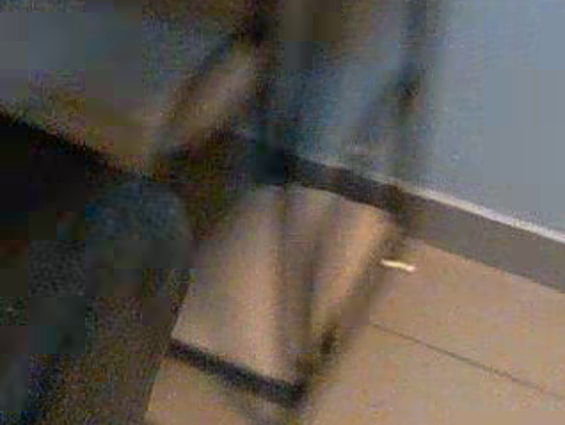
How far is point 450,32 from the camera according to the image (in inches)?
34.96

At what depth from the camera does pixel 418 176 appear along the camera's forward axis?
108.3 cm

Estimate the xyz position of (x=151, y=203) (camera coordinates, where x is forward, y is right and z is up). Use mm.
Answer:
(94, -16, 1)

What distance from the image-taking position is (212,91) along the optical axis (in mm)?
863

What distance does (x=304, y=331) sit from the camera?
0.835 m

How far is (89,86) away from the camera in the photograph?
865 mm

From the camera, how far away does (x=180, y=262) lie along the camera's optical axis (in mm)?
103

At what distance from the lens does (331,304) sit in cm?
97.5

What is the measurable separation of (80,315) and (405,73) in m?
0.897

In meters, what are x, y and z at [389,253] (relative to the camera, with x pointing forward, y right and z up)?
(1.091, 0.164, -0.061)

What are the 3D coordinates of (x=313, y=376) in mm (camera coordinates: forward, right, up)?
(924, 41, -203)

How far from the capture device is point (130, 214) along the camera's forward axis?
0.289 feet

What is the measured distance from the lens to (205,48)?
0.889m
